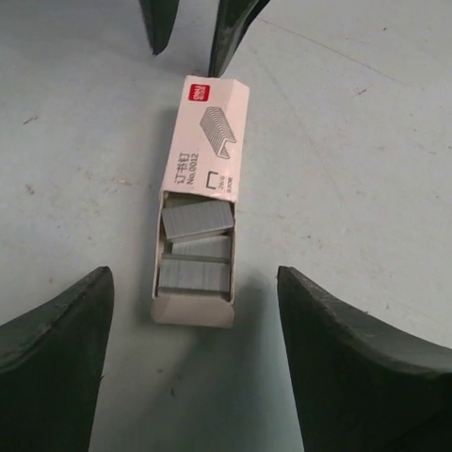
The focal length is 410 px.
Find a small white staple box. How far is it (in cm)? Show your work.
Location: (196, 230)
Opposite edges: (160, 198), (236, 203)
Size in the image = sqrt((236 - 160)**2 + (203 - 198)**2) = 76 px
Real size ~ 3.0 cm
Depth = focal length * real size / size in the image = 410 * 3.0 / 76 = 16.2 cm
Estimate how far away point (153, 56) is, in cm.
20.9
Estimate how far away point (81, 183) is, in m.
0.173
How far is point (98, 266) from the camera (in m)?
0.157
